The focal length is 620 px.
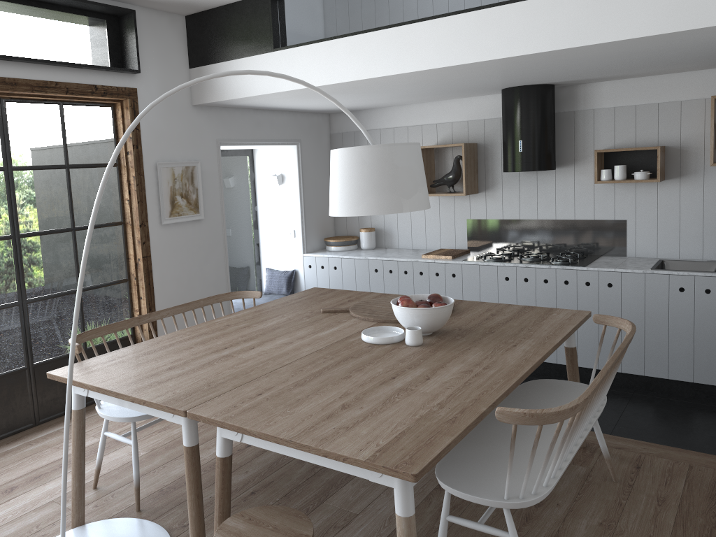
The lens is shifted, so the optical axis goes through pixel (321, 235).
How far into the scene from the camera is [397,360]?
2692 mm

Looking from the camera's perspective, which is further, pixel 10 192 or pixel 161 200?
pixel 161 200

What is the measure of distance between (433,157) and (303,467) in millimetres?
3362

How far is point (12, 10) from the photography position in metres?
3.90

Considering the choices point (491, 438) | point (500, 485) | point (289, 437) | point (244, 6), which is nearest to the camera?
point (289, 437)

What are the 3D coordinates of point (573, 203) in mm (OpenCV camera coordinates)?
(2087, -269, 5145)

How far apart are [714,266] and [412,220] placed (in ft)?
8.33

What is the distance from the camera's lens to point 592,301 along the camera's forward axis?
4601 mm

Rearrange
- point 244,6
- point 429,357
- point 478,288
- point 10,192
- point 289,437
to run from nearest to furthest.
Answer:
point 289,437 → point 429,357 → point 10,192 → point 244,6 → point 478,288

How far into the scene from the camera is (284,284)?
6.21m

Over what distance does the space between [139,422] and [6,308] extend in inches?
44.3

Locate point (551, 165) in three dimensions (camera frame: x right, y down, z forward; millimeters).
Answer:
(1830, -560, 4943)

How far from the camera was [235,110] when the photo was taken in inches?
211

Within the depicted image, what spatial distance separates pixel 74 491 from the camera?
2849 mm

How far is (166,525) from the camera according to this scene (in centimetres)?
285

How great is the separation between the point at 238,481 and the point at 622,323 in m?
2.07

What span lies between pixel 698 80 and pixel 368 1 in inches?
100

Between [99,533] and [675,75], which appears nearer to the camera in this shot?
[99,533]

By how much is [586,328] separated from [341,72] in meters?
2.64

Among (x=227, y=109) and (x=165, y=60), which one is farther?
(x=227, y=109)

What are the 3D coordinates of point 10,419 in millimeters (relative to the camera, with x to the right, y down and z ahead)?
(-1997, 1185, 3968)

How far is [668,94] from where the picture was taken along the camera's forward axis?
4658 mm

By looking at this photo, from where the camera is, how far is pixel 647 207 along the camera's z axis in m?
4.82
